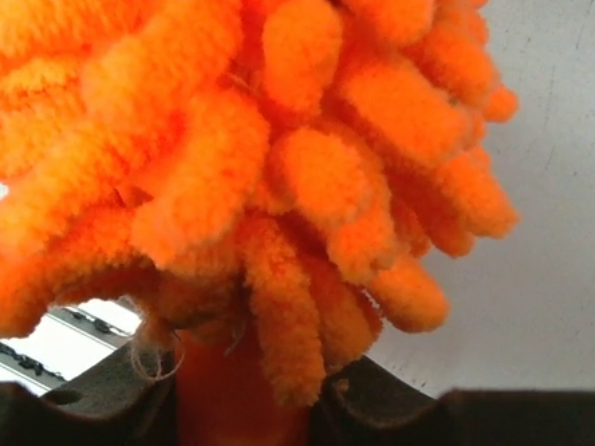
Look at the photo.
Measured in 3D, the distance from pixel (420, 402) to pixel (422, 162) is 3.4 centimeters.
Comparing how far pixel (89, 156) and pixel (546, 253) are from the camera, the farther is pixel (546, 253).
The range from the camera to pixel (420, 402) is 7.7 centimeters.
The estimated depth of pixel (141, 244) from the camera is 6.6 centimeters.
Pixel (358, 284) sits 7.4 centimeters from the camera.
